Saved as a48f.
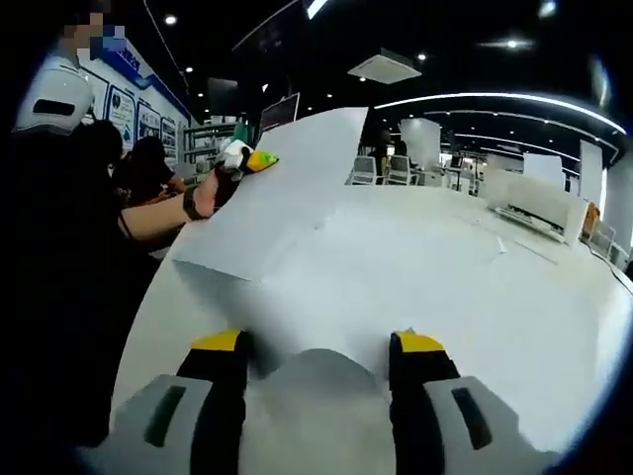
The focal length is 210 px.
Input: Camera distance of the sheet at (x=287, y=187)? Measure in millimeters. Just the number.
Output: 253
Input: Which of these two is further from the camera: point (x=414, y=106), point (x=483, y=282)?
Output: point (x=414, y=106)
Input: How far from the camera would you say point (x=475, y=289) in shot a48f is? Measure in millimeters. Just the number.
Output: 155
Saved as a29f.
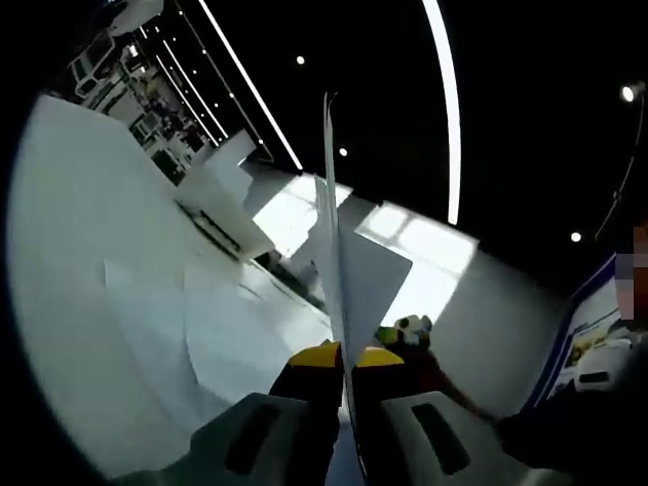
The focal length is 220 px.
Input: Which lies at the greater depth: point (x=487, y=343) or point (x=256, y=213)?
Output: point (x=256, y=213)
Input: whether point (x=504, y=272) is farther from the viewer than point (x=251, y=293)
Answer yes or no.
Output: yes
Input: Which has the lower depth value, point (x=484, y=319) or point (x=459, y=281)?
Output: point (x=484, y=319)
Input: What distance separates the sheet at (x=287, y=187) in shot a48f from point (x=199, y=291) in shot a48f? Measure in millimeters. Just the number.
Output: 160
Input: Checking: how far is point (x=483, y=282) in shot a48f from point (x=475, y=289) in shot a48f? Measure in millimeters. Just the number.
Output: 23
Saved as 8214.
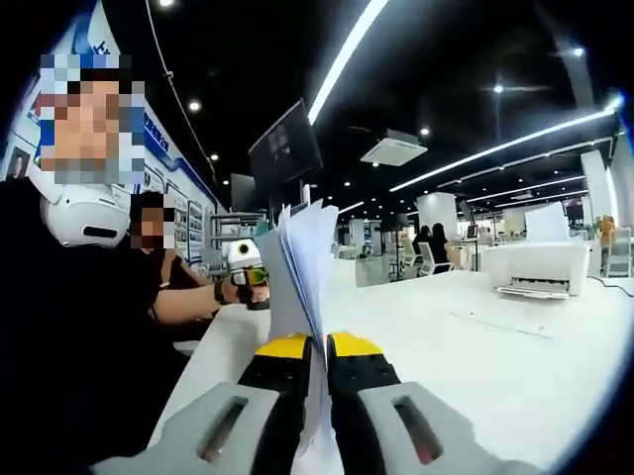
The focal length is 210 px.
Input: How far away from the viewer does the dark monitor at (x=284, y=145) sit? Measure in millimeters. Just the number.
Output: 943
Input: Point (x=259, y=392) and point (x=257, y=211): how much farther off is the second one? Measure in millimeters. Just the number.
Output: 1751
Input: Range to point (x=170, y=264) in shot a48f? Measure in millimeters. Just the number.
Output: 201
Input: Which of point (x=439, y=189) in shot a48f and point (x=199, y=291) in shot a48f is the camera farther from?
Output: point (x=439, y=189) in shot a48f
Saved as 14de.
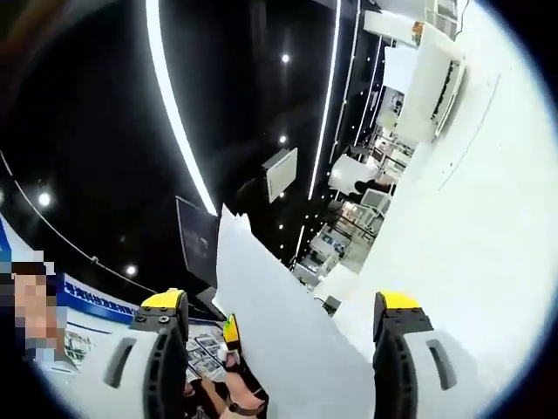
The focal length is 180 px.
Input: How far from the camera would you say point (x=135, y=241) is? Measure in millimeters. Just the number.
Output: 2033
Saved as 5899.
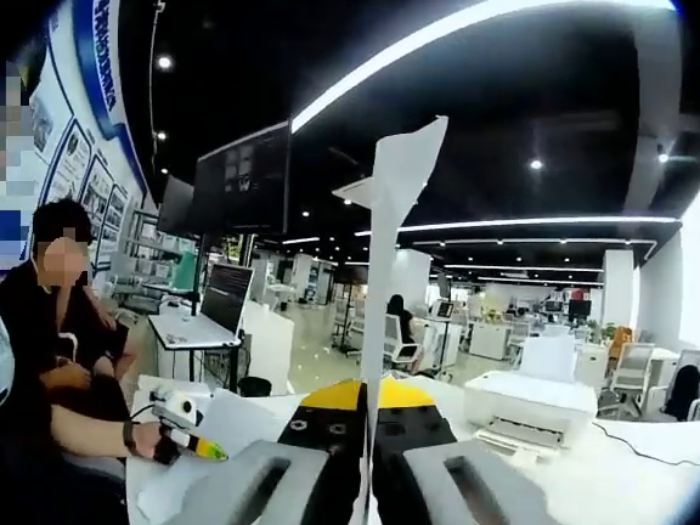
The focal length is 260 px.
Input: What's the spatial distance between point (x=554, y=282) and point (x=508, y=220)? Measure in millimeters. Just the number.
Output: 3082
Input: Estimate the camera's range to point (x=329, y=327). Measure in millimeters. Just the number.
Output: 5041
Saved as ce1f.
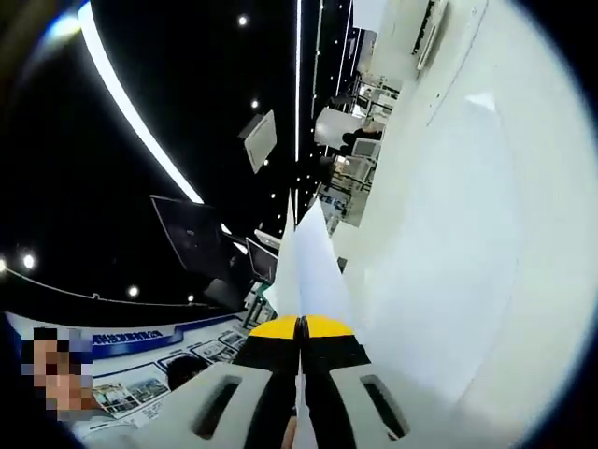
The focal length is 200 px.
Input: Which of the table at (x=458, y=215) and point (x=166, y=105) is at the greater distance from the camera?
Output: point (x=166, y=105)
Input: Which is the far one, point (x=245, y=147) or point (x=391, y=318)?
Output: point (x=245, y=147)
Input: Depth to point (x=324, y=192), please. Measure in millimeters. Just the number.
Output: 5135
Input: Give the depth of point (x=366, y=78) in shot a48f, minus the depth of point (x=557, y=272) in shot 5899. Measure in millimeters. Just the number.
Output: -1985
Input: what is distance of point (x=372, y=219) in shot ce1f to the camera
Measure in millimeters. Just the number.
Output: 511
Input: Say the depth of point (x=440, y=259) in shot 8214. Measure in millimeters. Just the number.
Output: 2771
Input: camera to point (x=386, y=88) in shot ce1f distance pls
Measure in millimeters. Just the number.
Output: 3840
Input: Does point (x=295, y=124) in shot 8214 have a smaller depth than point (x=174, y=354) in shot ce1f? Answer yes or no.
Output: yes
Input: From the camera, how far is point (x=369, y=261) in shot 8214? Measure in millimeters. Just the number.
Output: 5419
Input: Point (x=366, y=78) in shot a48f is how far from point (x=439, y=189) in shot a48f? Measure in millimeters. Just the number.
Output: 3412
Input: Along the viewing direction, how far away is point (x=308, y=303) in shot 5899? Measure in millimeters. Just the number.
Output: 5230
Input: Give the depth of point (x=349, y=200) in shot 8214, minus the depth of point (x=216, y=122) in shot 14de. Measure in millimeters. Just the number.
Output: 3193
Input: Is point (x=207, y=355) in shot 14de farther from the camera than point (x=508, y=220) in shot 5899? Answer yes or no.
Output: no
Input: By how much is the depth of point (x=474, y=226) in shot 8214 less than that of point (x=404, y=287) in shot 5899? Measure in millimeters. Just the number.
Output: 3230
